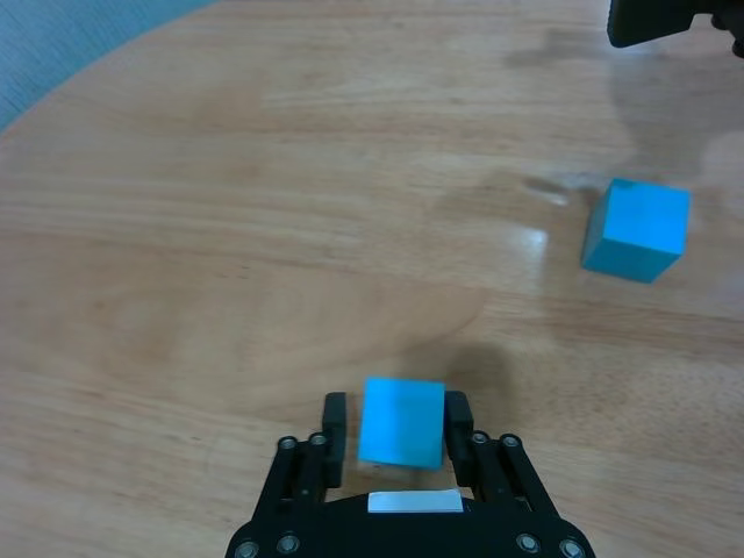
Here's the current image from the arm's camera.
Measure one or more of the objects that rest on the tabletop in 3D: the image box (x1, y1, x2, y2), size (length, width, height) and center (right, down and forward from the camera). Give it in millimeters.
1. blue cube: [582, 179, 691, 284], [33, 32, 31], [112, -19, 199] mm

